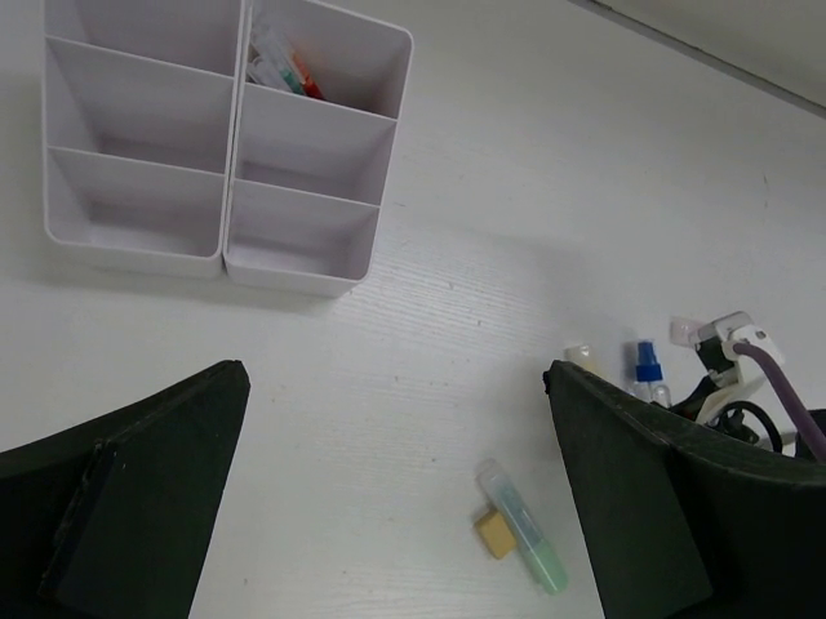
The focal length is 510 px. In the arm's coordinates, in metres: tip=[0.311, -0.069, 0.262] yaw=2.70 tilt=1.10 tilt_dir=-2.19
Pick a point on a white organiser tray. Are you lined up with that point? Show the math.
White organiser tray: at (297, 258)
Where the gripper would land, going straight down: (300, 393)
Gap right in the picture ≈ -0.007 m
Gap up in the picture ≈ 0.104 m
Picture right, in the arm's axes = (cos(yaw), sin(yaw)) = (cos(2.70), sin(2.70)) = (-0.904, 0.427)
Picture up, in the arm's axes = (-sin(yaw), cos(yaw)) = (-0.427, -0.904)
Move = gap right × picture right + gap up × picture up = -0.007 × (-0.904, 0.427) + 0.104 × (-0.427, -0.904) = (-0.038, -0.097) m
New position = tip + move = (0.311, -0.069) + (-0.038, -0.097) = (0.273, -0.166) m
Distance to move = √((-0.038)² + (-0.097)²) = 0.104 m
Lined up (within 0.02 m)? 0.104 ≥ 0.02, so no
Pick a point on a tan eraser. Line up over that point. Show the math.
Tan eraser: at (492, 531)
Where the gripper would land, going straight down: (300, 393)
Gap right in the picture ≈ 0.156 m
Gap up in the picture ≈ -0.111 m
Picture right, in the arm's axes = (cos(yaw), sin(yaw)) = (cos(2.70), sin(2.70)) = (-0.904, 0.427)
Picture up, in the arm's axes = (-sin(yaw), cos(yaw)) = (-0.427, -0.904)
Move = gap right × picture right + gap up × picture up = 0.156 × (-0.904, 0.427) + (-0.111) × (-0.427, -0.904) = (-0.094, 0.167) m
New position = tip + move = (0.311, -0.069) + (-0.094, 0.167) = (0.217, 0.098) m
Distance to move = √((-0.094)² + 0.167²) = 0.192 m
Lined up before the move (within 0.02 m)? 0.192 ≥ 0.02, so no
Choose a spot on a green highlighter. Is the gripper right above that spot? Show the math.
Green highlighter: at (523, 526)
Where the gripper would land, going straight down: (300, 393)
Gap right in the picture ≈ 0.185 m
Gap up in the picture ≈ -0.109 m
Picture right, in the arm's axes = (cos(yaw), sin(yaw)) = (cos(2.70), sin(2.70)) = (-0.904, 0.427)
Picture up, in the arm's axes = (-sin(yaw), cos(yaw)) = (-0.427, -0.904)
Move = gap right × picture right + gap up × picture up = 0.185 × (-0.904, 0.427) + (-0.109) × (-0.427, -0.904) = (-0.121, 0.178) m
New position = tip + move = (0.311, -0.069) + (-0.121, 0.178) = (0.190, 0.109) m
Distance to move = √((-0.121)² + 0.178²) = 0.215 m
Lined up (within 0.02 m)? 0.215 ≥ 0.02, so no
